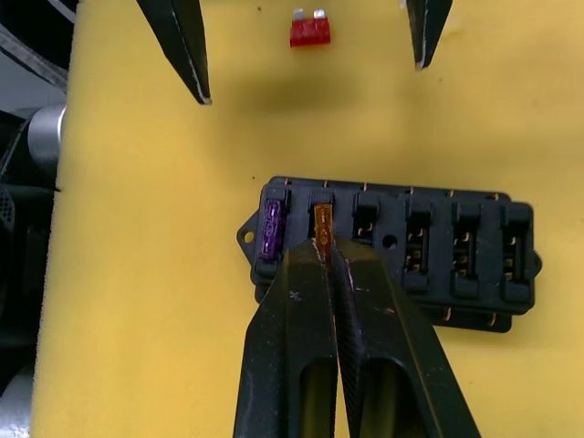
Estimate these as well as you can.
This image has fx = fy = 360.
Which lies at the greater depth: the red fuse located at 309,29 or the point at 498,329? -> Checking the red fuse located at 309,29 against the point at 498,329, the farther from the camera turns out to be the red fuse located at 309,29.
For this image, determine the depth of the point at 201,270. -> The point at 201,270 has a depth from the camera of 6 inches.
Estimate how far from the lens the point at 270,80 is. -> In this image, the depth of the point at 270,80 is roughly 6 inches.
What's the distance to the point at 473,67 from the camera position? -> The point at 473,67 has a depth from the camera of 6 inches.
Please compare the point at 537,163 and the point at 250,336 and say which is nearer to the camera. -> Of the two, the point at 537,163 and the point at 250,336, the one nearest the camera is the point at 250,336.
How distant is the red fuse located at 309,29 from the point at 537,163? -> From the point at 537,163 to the red fuse located at 309,29 it is 4 inches.
